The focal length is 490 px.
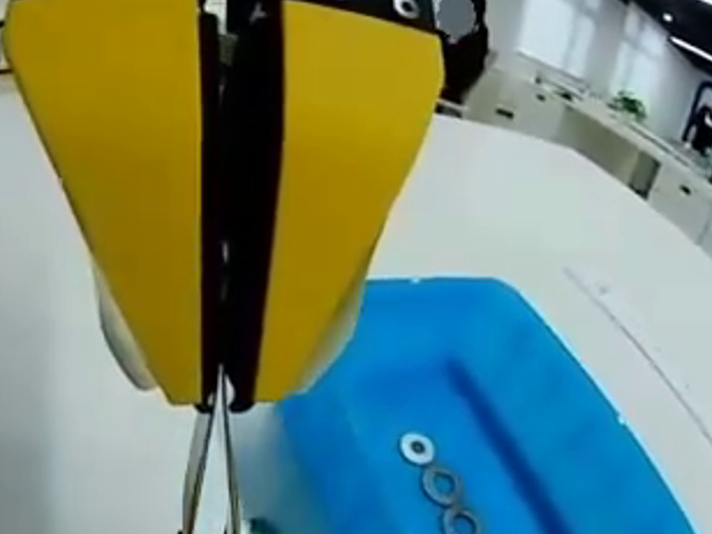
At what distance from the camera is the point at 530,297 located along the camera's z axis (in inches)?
13.79

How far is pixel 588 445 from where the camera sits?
18.1cm

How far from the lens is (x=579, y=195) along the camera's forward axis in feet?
2.202

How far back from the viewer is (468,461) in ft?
0.655

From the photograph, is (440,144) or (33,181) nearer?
(33,181)

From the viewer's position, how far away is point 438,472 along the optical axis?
0.188 metres

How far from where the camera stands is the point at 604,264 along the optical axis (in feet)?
1.536

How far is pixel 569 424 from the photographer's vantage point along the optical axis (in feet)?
0.628

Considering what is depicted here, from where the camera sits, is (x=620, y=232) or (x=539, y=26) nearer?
(x=620, y=232)

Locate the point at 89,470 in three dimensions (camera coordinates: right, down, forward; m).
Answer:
(-0.092, 0.072, 0.142)

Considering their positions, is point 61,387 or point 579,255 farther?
point 579,255

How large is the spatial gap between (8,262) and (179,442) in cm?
15.6

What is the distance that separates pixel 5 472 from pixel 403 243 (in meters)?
0.292

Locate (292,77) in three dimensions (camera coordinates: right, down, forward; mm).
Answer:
(-6, -21, 51)

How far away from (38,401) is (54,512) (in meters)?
0.053

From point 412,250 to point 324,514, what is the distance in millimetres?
225

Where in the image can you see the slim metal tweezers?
(197, 484)

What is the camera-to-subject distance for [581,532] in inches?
6.82
